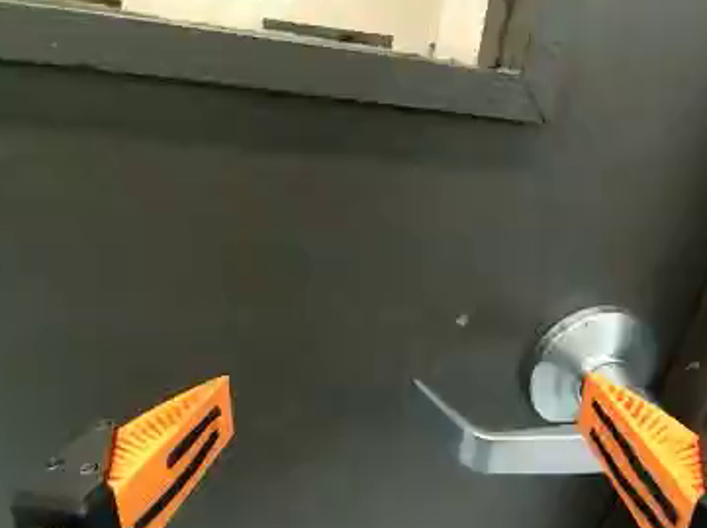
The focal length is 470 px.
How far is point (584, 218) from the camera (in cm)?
25.9
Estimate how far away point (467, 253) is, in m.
0.256
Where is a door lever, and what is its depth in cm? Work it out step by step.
Pixel: (602, 339)
Endpoints: (530, 352), (582, 474)
Size in pixels = sqrt((582 - 530)^2 + (474 - 352)^2) = 133 px
Physical size ≈ 7.8 cm
Depth = focal length * physical size / size in pixels = 470 * 7.8 / 133 = 27.6 cm
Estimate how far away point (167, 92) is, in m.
0.202
